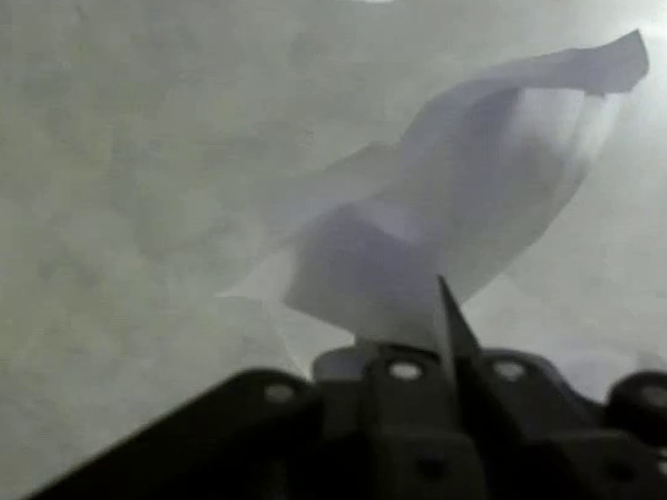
Is the distance from the camera to the held tissue at (480, 168) greater than the distance to the spot at (104, 174)?

no

Give me the range from the camera to the spot at (203, 213).

~58.1 centimetres

Let me check the distance from the held tissue at (480, 168) to the spot at (69, 437).

~63.1 centimetres

how much further back is the spot at (36, 338) compared to the spot at (595, 494)

~56.4 centimetres

Answer this for the image: the spot at (69, 437) closer to the camera than the spot at (480, 64)?

no

From the camera, how far is the spot at (529, 40)?

~49.5 centimetres

